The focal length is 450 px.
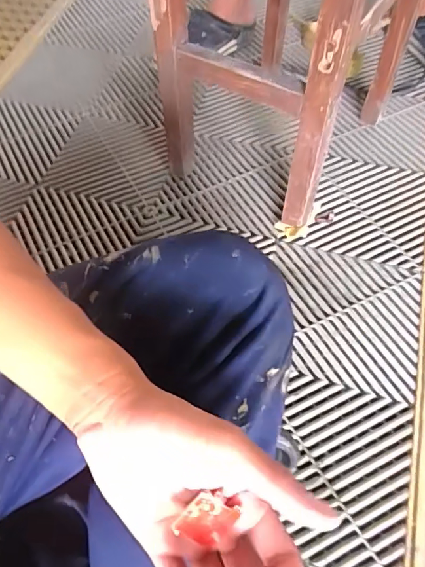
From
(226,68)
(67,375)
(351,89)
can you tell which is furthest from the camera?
(351,89)

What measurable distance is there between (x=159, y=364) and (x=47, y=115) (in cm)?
70.9

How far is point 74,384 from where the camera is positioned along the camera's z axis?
24.8 cm

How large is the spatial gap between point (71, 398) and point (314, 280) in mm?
461

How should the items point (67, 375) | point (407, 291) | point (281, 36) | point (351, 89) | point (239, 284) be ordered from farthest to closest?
point (351, 89), point (281, 36), point (407, 291), point (239, 284), point (67, 375)

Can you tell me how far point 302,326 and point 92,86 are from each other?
67.5 centimetres

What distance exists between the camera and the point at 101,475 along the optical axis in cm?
25.1

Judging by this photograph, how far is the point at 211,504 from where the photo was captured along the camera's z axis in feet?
0.788

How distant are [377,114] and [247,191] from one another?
0.272m

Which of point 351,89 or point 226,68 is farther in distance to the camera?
point 351,89

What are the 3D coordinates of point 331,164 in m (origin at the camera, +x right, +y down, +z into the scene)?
(0.182, -0.191, 0.786)

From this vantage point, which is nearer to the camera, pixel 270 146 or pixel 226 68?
pixel 226 68

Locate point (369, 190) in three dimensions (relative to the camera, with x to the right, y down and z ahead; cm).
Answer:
(23.4, -14.1, 75.8)

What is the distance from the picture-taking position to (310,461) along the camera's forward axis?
0.508 meters

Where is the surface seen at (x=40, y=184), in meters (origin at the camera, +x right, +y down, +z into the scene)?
(-0.295, -0.160, 0.729)

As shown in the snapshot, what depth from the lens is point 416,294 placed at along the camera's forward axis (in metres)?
0.642

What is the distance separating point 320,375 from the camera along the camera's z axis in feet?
1.863

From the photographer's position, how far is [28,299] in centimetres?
26.8

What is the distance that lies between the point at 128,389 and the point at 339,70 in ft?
1.331

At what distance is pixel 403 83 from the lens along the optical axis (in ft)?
2.981

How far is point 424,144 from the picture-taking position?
32.20 inches

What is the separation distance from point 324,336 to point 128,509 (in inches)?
15.73

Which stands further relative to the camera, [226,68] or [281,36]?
[281,36]
